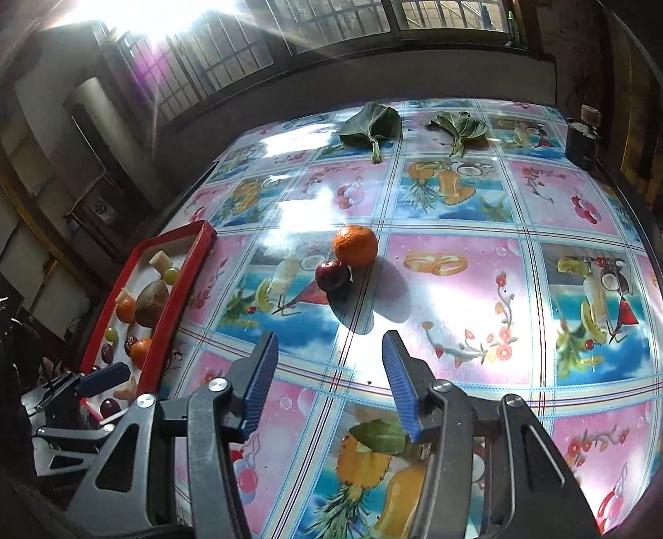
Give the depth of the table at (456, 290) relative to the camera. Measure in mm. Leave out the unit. 176
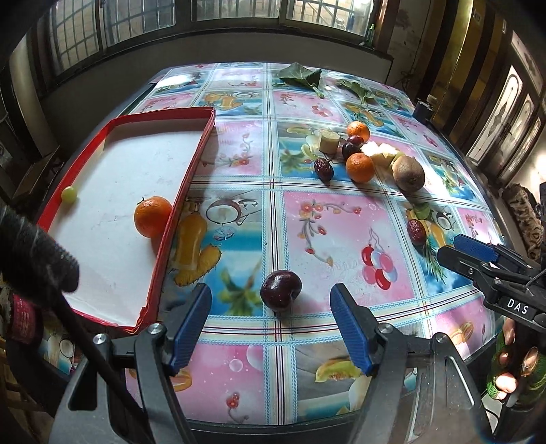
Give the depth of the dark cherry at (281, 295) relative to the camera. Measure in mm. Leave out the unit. 137
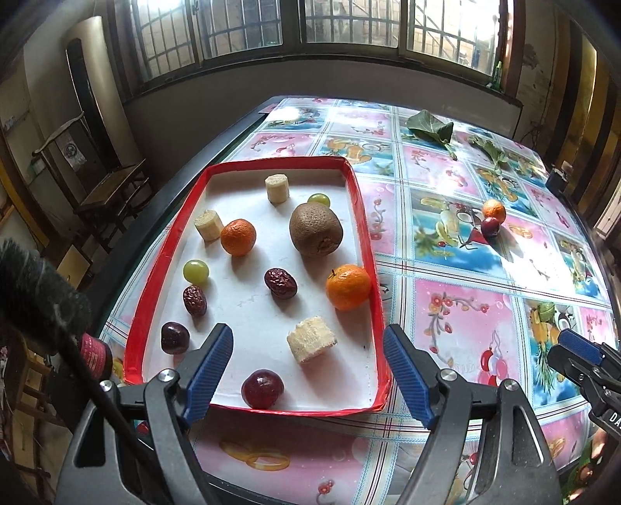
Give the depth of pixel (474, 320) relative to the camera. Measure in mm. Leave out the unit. 182
